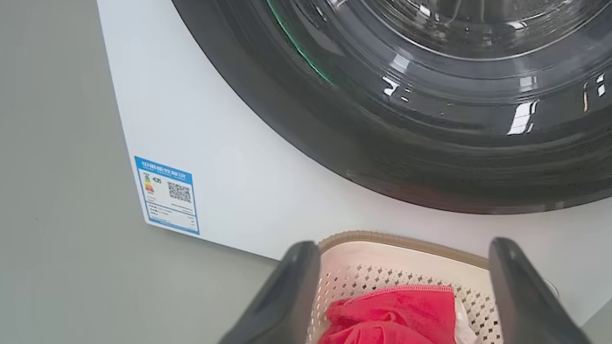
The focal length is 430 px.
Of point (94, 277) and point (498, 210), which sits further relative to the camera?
point (94, 277)

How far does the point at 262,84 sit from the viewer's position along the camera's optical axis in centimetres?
36.9

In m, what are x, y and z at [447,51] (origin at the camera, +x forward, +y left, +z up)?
(0.355, -0.122, 0.105)

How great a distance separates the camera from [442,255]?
46.0 centimetres

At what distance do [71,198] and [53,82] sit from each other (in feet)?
0.90

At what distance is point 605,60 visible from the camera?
0.29 m

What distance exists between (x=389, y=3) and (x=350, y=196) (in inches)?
7.77

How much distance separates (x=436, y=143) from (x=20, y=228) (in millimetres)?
530

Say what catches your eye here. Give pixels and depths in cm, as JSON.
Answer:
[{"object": "washing machine door", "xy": [456, 148], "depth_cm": 34.7}]

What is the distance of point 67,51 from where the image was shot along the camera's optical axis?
2.895ft

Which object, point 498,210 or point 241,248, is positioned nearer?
point 498,210

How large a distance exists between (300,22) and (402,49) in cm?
8.9

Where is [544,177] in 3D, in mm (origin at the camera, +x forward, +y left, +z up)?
(325, -198, -4)

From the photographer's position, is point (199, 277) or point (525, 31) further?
point (199, 277)

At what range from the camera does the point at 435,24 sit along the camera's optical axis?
0.36 meters

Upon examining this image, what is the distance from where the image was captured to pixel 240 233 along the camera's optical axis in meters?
0.55

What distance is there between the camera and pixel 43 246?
1.918 ft

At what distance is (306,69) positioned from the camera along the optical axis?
0.36 metres
